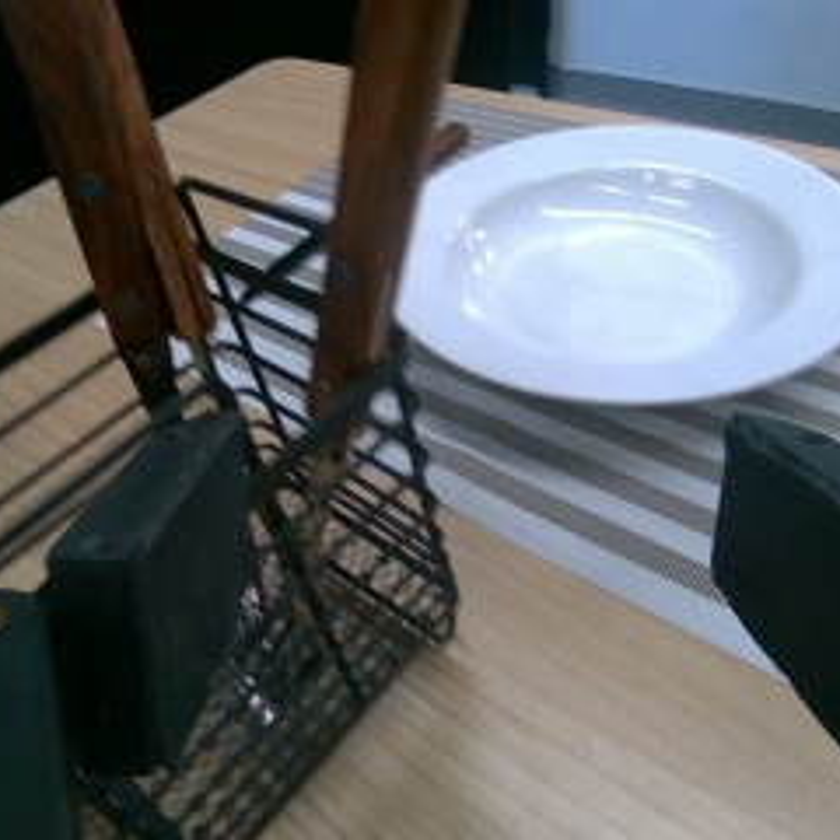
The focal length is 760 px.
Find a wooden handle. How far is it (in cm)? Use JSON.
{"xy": [68, 36], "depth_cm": 15.4}
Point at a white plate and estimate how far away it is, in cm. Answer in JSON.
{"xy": [645, 264], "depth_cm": 36.6}
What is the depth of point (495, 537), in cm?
27.5
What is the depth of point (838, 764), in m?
0.21
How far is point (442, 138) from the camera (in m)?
0.48
